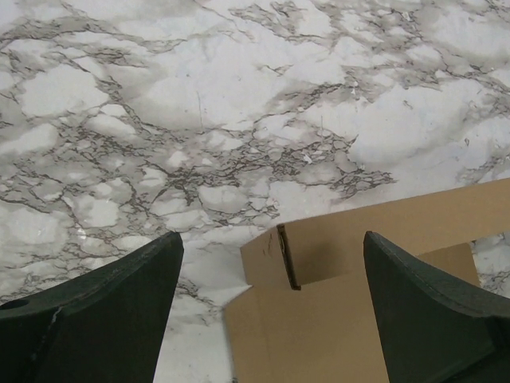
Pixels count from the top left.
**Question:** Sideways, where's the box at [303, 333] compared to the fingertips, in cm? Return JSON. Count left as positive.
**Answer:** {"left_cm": -2.0}

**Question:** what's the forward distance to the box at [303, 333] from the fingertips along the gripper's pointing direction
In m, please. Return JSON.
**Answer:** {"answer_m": 0.015}

